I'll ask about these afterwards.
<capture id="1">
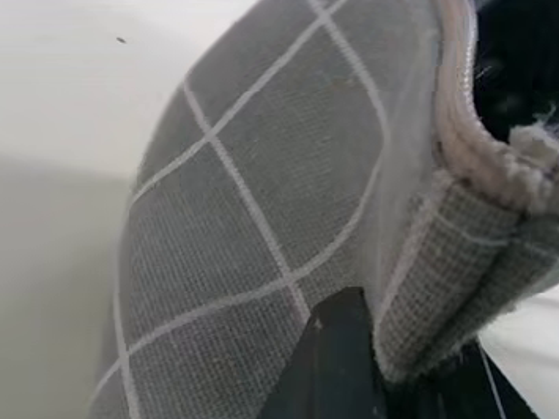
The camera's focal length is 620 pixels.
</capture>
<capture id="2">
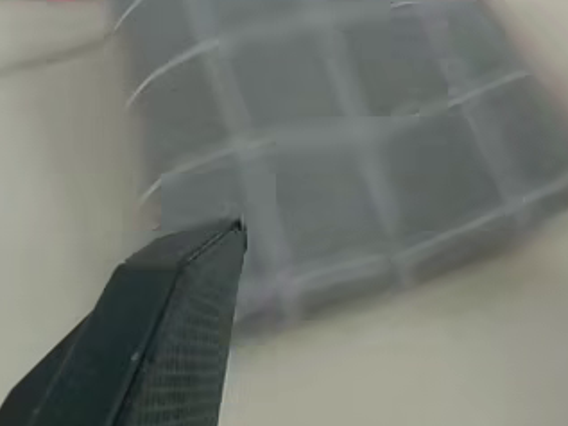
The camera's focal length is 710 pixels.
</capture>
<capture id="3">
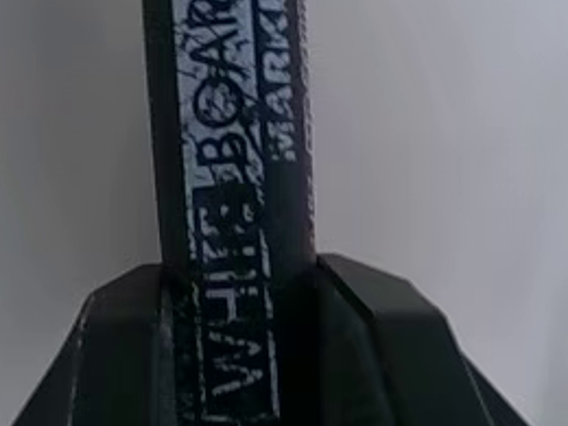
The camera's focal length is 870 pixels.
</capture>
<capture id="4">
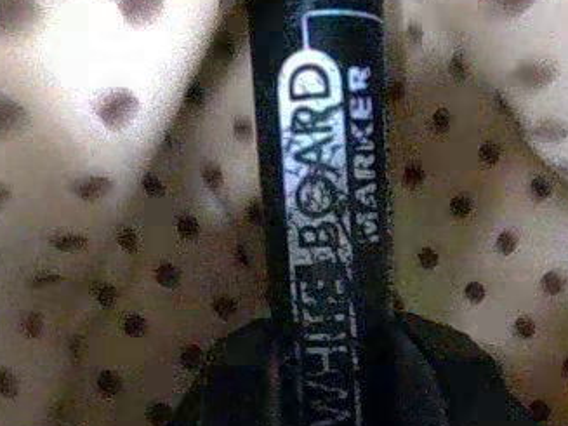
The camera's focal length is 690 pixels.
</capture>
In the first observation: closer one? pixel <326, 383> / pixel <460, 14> Pixel <326, 383>, I think.
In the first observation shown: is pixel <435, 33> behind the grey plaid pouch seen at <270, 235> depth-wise No.
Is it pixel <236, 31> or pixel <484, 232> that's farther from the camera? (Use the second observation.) Pixel <236, 31>, I'd say.
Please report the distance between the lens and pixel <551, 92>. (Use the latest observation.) Estimated at 8.1 centimetres.
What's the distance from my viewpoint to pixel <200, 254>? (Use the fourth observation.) Close to 11.0 centimetres.
